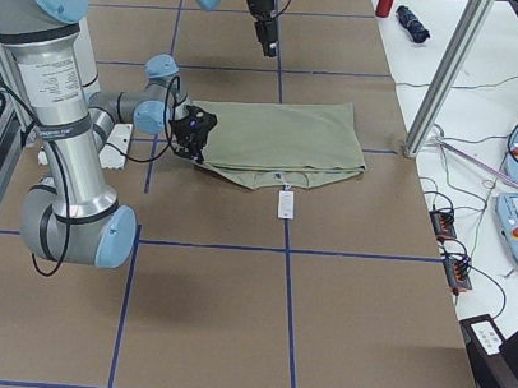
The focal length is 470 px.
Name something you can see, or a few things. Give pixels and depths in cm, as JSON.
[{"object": "dark blue folded umbrella", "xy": [407, 18], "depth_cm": 203.2}, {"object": "red electronics board", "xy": [442, 221], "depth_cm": 137.6}]
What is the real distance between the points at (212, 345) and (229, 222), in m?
0.36
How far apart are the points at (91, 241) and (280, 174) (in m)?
0.74
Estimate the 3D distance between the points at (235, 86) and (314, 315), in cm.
91.6
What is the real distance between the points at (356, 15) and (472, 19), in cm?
93.8
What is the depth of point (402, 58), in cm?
192.2
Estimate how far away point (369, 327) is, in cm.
110.8
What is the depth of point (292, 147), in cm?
145.5
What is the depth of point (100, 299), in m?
1.15
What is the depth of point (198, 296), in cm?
115.2
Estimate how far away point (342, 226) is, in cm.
128.7
